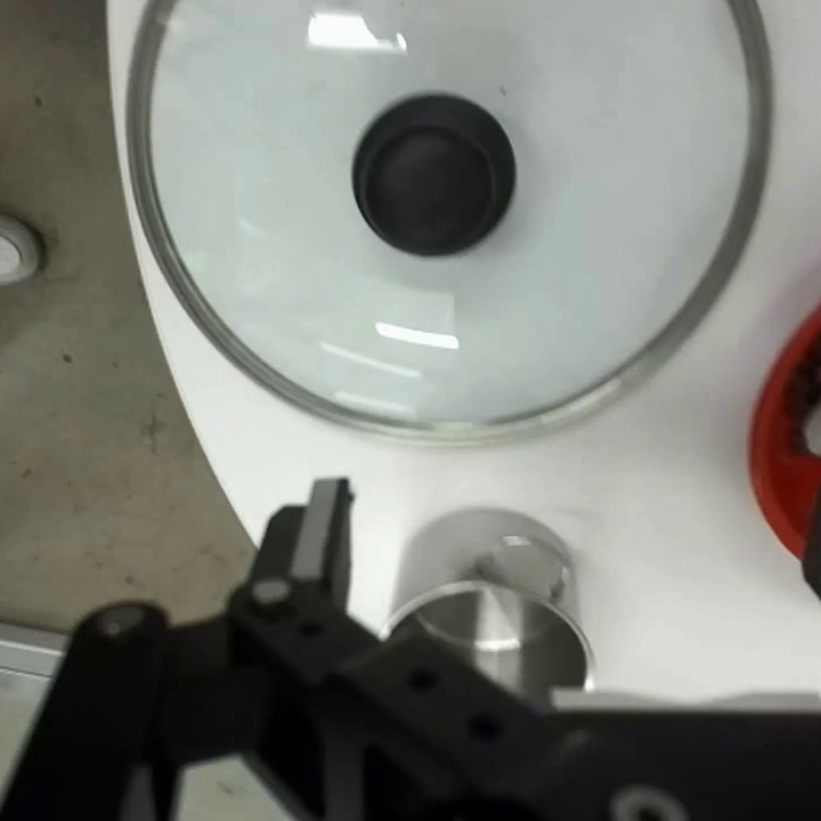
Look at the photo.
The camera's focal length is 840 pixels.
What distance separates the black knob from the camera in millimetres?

Approximately 295 mm

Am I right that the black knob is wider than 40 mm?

Yes

